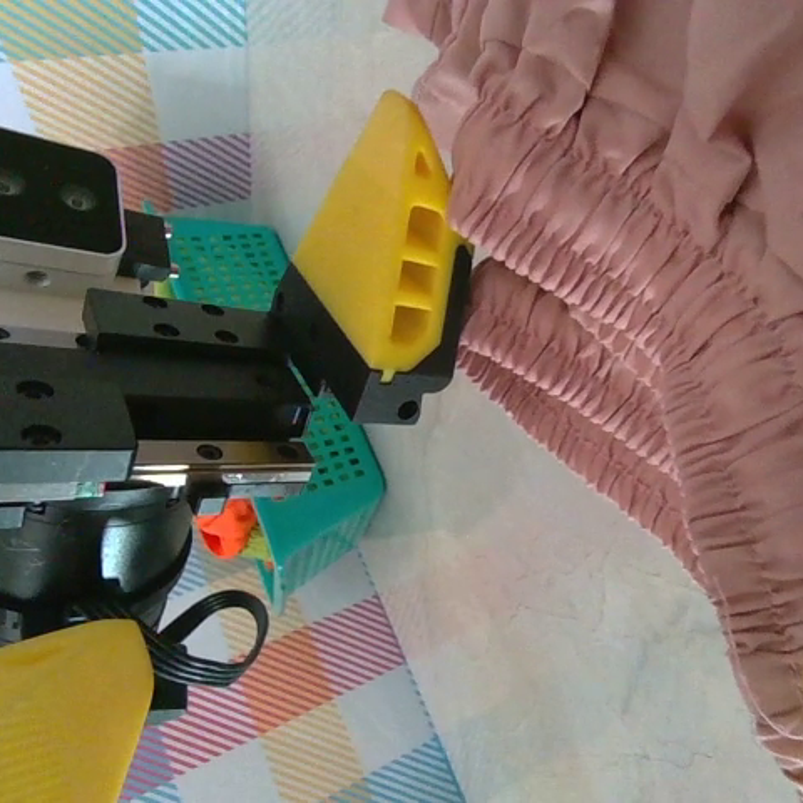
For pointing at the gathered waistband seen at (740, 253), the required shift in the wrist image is up.
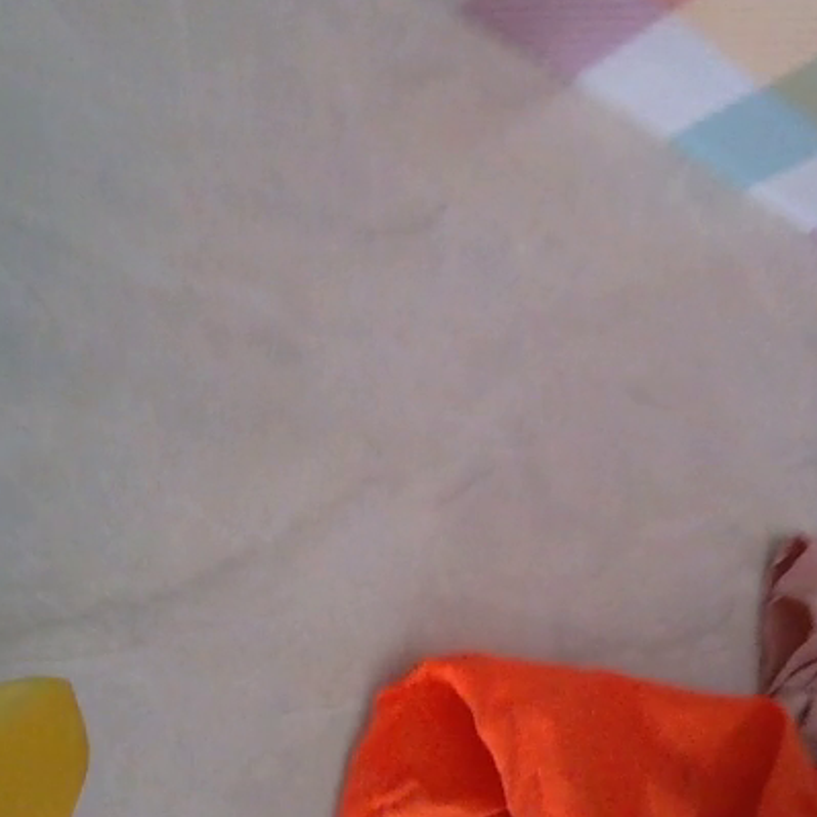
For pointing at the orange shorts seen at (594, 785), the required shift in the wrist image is down.
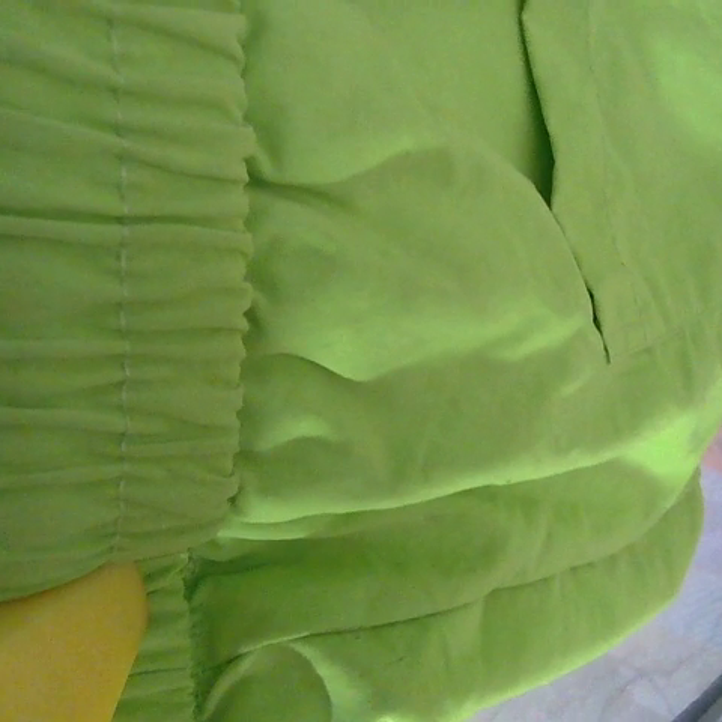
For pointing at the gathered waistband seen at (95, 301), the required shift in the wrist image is up.
